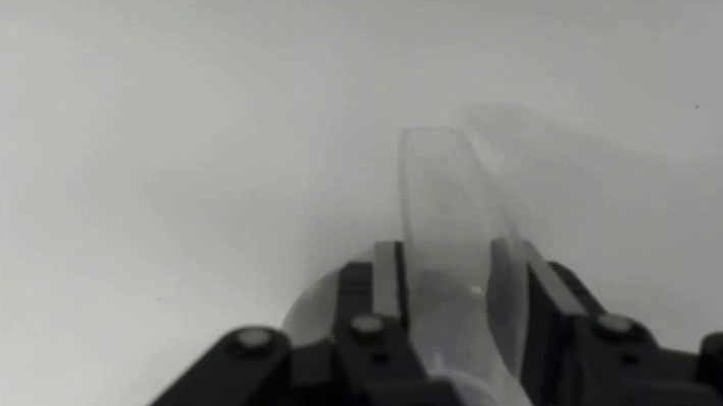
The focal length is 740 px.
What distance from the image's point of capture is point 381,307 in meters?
0.138

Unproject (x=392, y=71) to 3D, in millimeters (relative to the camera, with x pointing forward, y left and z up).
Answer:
(228, -9, 40)

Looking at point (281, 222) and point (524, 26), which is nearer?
point (524, 26)

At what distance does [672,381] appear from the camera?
0.112 metres

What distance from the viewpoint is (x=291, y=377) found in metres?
0.118

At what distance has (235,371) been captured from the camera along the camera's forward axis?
113 mm

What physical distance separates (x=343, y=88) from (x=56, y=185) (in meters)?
0.107

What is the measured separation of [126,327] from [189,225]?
5.4cm

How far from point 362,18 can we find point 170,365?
154 millimetres

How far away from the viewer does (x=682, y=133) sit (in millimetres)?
233

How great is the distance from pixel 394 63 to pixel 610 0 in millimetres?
63

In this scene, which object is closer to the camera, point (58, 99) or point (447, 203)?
point (447, 203)

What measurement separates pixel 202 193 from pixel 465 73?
0.313ft

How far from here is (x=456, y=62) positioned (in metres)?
0.226

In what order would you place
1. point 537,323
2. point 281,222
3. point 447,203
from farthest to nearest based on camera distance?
1. point 281,222
2. point 447,203
3. point 537,323

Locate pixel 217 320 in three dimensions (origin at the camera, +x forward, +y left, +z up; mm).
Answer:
(275, 54, -44)

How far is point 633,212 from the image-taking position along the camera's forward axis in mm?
246

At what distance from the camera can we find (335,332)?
0.129 meters

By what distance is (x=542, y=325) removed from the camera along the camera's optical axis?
0.144m

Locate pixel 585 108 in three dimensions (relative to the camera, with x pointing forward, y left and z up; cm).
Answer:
(23.1, -6.7, 2.9)

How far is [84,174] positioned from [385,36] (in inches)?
4.43

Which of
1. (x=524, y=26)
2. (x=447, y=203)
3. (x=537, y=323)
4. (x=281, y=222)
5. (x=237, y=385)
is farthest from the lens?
(x=281, y=222)

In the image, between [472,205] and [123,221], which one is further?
[123,221]
